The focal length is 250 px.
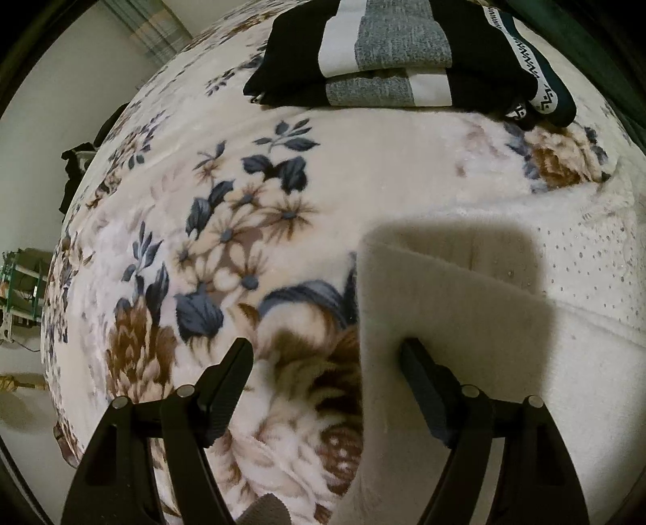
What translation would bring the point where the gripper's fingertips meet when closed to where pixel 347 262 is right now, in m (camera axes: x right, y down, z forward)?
(0.014, -0.042, 0.010)

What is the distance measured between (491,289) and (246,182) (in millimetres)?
182

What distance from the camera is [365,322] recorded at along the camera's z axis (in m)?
0.13

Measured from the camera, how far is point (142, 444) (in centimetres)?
5.5

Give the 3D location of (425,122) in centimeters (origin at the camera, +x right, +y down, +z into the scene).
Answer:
(7.9, -11.9, 15.4)

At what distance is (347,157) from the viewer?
161 millimetres

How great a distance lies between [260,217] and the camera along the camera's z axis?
0.539 ft

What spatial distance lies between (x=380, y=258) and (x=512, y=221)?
0.09 meters

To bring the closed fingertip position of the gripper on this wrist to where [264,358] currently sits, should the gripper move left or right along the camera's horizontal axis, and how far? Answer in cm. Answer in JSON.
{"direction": "left", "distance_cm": 3.5}

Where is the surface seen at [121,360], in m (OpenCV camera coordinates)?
(-0.197, 0.083, 0.172)

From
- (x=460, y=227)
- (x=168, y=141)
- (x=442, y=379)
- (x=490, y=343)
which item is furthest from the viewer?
(x=168, y=141)

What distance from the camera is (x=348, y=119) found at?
0.561 ft

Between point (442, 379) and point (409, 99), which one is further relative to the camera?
point (409, 99)

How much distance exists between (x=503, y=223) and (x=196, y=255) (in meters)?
0.22

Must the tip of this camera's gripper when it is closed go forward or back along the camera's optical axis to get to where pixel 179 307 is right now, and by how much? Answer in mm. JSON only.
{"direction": "forward", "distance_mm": 33}

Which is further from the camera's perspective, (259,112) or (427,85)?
(259,112)

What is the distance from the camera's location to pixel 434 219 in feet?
0.44

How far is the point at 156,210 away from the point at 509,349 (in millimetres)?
309

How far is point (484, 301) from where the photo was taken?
11.2 cm

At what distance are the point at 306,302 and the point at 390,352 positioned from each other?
55 mm

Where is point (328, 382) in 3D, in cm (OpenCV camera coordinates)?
(0.3, 5.8, 12.7)

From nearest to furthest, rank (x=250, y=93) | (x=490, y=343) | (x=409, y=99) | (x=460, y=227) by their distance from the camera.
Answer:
(x=490, y=343), (x=460, y=227), (x=409, y=99), (x=250, y=93)

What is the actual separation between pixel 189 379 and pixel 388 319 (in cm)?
14.0

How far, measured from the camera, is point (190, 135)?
0.22 m

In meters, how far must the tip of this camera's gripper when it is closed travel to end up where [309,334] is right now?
0.009

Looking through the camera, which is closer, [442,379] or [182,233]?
[442,379]

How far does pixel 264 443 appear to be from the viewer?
124mm
